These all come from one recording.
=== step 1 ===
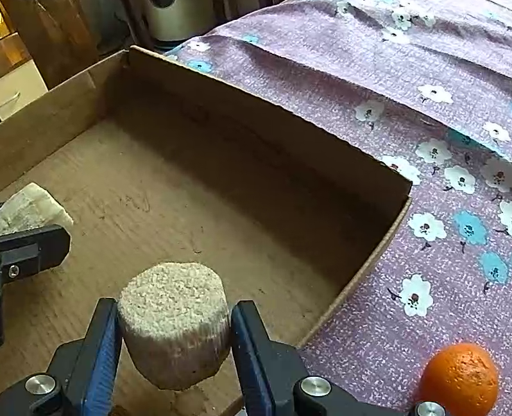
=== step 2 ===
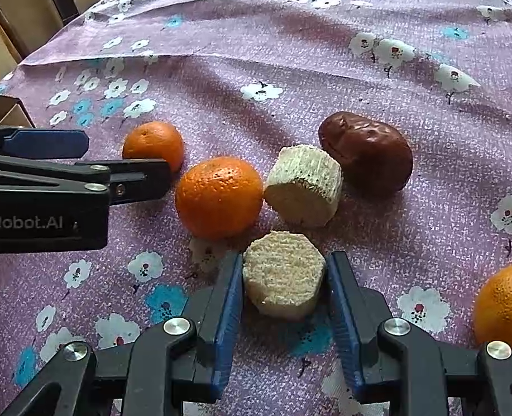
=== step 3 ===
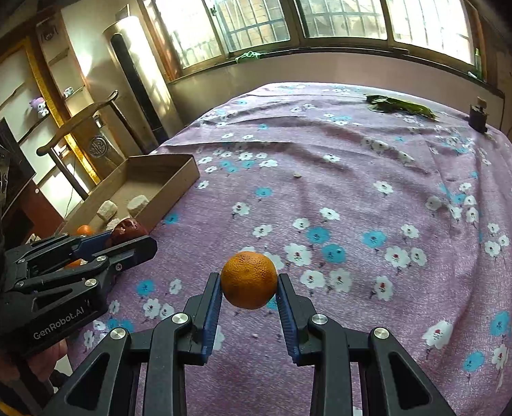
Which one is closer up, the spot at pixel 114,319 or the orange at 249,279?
The orange at 249,279
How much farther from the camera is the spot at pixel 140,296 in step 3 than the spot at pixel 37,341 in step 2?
5.3 centimetres
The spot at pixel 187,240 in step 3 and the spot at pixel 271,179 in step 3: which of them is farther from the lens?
The spot at pixel 271,179 in step 3
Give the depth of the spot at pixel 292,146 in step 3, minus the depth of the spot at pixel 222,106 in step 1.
10.2 centimetres
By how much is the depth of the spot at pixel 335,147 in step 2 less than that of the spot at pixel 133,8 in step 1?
58.6 centimetres
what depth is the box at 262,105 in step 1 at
19.5 centimetres
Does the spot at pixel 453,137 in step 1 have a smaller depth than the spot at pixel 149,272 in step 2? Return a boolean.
False
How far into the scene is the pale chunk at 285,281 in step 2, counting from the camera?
11.6 centimetres
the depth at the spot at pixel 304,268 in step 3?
17.9 centimetres
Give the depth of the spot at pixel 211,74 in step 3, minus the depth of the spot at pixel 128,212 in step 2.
133.2 centimetres
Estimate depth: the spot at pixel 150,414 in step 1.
13.5 centimetres
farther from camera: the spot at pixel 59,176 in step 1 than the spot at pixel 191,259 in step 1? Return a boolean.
True
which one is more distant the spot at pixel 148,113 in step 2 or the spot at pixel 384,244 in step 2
The spot at pixel 148,113 in step 2
